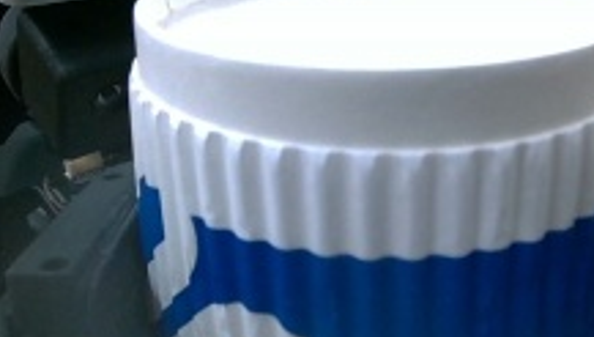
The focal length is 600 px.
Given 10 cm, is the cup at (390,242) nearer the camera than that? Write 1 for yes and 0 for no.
1
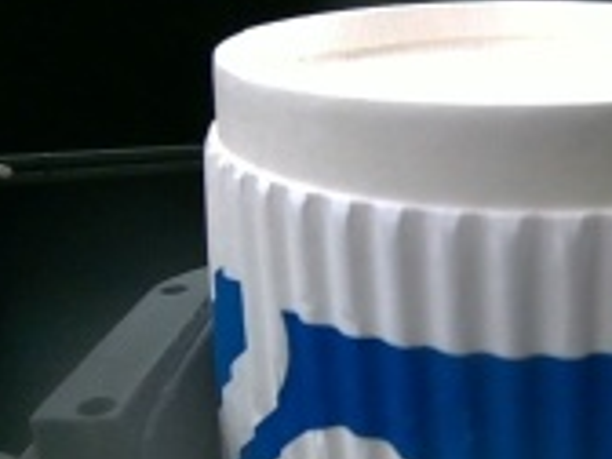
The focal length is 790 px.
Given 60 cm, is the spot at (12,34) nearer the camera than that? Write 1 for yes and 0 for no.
0
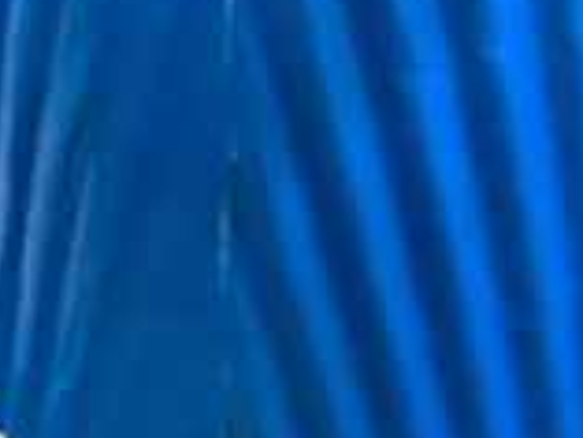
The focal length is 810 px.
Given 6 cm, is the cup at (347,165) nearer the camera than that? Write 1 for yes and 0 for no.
1
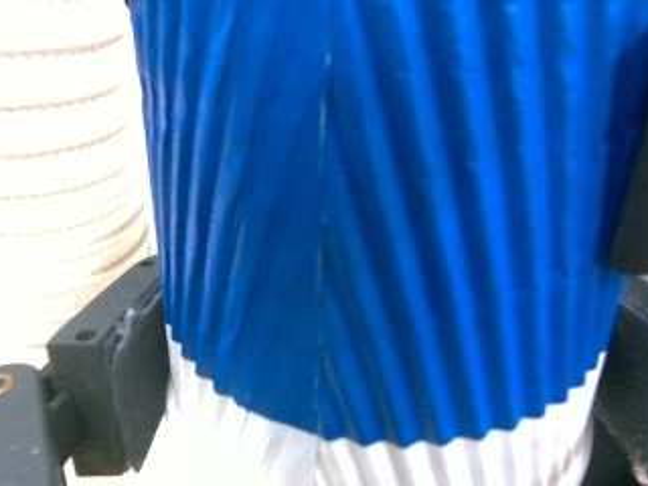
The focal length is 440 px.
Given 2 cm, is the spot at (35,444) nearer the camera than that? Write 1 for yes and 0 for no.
0
